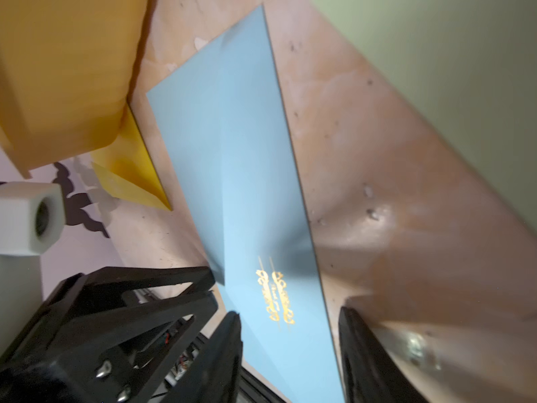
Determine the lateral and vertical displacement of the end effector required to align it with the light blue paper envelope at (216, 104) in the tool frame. left: 1.4 in; up: 3.0 in
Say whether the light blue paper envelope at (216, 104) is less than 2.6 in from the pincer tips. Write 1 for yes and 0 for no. 0
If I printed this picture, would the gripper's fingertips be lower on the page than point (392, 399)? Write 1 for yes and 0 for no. 0
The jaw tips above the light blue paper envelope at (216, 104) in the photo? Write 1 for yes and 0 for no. 0
